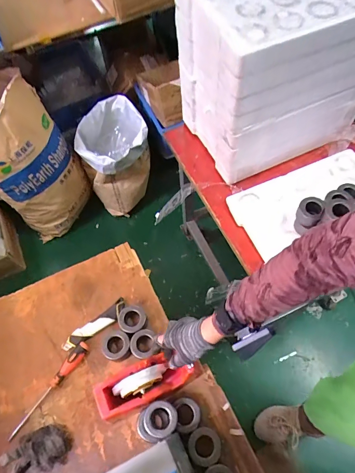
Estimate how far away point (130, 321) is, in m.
0.715
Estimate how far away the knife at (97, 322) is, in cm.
74.5
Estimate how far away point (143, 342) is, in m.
0.686
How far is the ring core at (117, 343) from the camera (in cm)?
71.0
